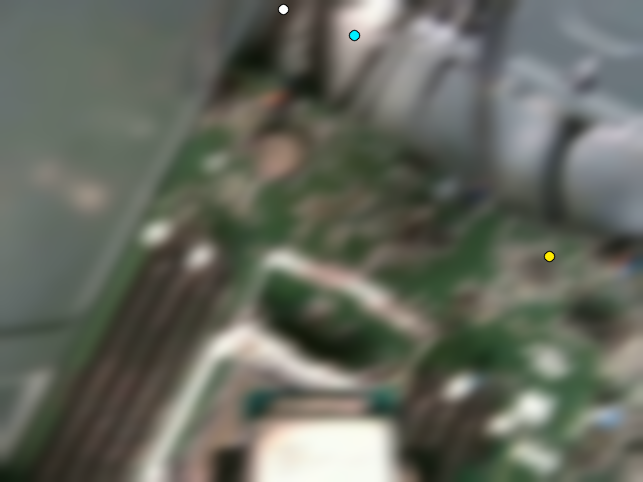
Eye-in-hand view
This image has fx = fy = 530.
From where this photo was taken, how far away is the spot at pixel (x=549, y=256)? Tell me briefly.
The z-distance from the camera to the spot at pixel (x=549, y=256) is 23.2 cm.

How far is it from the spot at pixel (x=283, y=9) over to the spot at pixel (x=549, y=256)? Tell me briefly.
The distance from the spot at pixel (x=283, y=9) to the spot at pixel (x=549, y=256) is 16.8 cm.

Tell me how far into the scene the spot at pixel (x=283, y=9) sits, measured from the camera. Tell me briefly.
The spot at pixel (x=283, y=9) sits 25.5 cm from the camera.

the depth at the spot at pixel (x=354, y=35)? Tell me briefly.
The spot at pixel (x=354, y=35) sits 25.9 cm from the camera.

